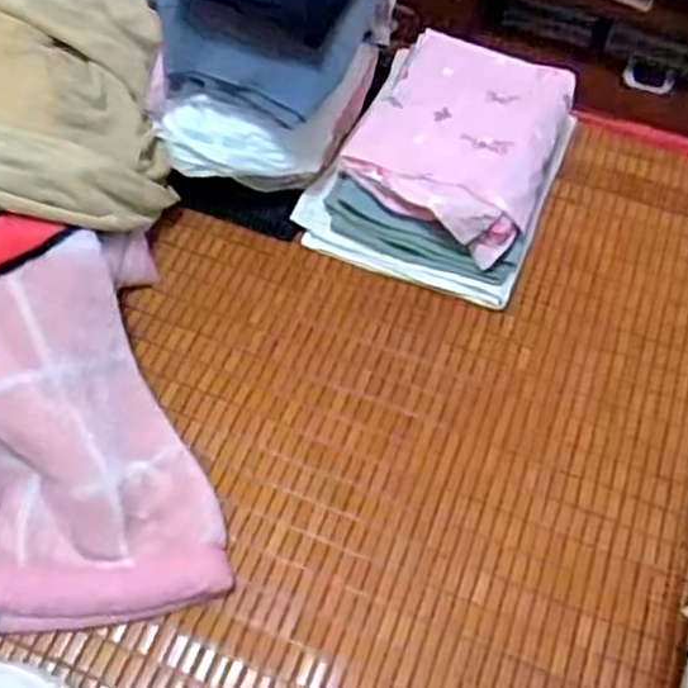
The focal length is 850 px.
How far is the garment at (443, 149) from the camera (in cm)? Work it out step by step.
Edges: (566, 69), (461, 244)
Physical span ≈ 23.6 cm
Span in the image = √((566 − 461)² + (244 − 69)²) = 204 px
Depth = focal length × physical span / span in the image = 850 × 23.6 / 204 = 98.3 cm
